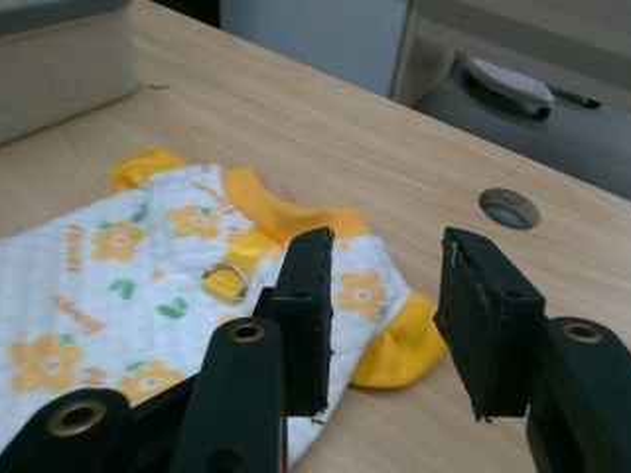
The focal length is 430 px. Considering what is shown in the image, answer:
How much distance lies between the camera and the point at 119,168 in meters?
0.311

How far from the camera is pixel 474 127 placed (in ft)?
4.874

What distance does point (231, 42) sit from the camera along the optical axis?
49.5 cm

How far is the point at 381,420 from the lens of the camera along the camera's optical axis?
20.5 cm

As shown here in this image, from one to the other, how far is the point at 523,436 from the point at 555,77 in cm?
121.7

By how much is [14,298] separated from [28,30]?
0.183m

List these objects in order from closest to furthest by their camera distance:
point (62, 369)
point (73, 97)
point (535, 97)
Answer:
point (62, 369)
point (73, 97)
point (535, 97)

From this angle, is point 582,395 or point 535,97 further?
point 535,97

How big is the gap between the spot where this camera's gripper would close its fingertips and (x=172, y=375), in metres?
0.137

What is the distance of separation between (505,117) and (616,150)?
0.409 meters

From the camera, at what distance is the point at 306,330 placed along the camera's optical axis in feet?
0.243

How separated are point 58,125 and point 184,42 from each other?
18.9cm

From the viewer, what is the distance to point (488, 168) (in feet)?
1.194

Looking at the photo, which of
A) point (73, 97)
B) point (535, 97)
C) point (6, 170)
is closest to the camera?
point (6, 170)

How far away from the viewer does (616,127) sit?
158.8cm

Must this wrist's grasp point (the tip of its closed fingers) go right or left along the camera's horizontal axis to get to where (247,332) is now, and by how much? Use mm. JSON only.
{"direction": "left", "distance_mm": 29}

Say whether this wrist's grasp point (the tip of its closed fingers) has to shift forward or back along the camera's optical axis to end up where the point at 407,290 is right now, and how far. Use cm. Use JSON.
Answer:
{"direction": "forward", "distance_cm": 12.9}

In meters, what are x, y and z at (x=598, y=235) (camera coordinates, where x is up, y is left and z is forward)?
(0.001, -0.219, 0.314)

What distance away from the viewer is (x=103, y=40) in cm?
33.9

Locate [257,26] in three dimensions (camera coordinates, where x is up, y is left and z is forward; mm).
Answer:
(689, 188, 1419)

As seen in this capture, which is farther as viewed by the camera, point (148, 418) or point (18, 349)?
point (18, 349)

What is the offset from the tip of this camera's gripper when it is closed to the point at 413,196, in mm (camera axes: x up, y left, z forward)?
(38, -58, 216)

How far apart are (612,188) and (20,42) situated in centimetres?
152.1

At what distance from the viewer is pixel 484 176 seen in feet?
1.162

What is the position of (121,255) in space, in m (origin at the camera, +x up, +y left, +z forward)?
(-0.010, 0.108, 0.248)

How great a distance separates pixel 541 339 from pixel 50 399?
0.204m

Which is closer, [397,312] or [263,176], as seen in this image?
[397,312]
